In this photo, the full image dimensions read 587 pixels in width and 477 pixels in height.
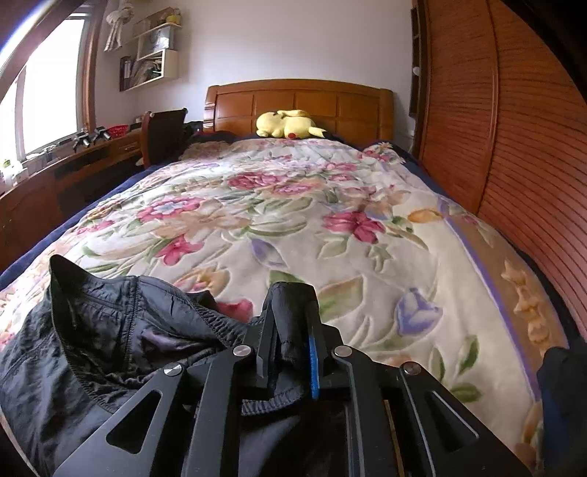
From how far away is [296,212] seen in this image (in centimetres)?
63.3

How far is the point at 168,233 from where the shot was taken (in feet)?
1.801

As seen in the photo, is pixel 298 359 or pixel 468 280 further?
pixel 468 280

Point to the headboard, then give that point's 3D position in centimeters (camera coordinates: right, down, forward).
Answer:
(300,104), at (4.7, -98.8, 136.0)

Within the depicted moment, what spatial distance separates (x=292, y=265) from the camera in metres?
0.448

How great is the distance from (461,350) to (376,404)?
1.090 feet

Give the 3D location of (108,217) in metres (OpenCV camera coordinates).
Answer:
(-0.690, -0.112, 0.636)

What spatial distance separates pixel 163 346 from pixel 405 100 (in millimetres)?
1928

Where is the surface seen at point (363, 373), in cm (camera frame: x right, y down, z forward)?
(2.3, 4.1, 6.4)

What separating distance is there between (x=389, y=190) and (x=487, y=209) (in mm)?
393

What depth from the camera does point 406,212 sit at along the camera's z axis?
571 millimetres

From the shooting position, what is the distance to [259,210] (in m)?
0.649

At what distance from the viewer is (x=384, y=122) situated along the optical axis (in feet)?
4.478

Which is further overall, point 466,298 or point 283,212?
point 283,212

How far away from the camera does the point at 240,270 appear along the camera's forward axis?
437 mm

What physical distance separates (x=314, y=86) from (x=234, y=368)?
1703 mm

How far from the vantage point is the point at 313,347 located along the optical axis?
0.263ft

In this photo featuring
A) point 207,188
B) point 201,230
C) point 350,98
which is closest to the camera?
point 201,230
